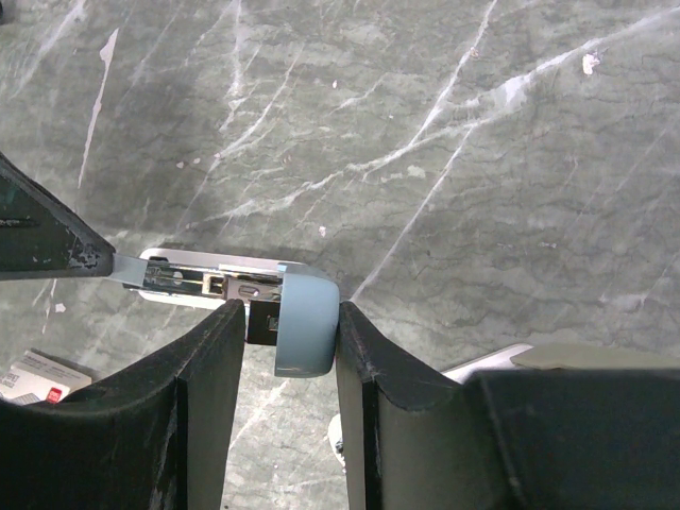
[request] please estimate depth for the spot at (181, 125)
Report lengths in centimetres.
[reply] 25.8 centimetres
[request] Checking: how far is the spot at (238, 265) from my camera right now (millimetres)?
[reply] 229 millimetres
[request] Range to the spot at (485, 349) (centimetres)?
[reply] 21.6 centimetres
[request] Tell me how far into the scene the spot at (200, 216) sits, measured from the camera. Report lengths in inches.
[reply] 10.0 inches
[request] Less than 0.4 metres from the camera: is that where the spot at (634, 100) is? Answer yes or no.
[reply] Yes
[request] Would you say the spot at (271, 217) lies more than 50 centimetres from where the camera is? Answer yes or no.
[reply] No
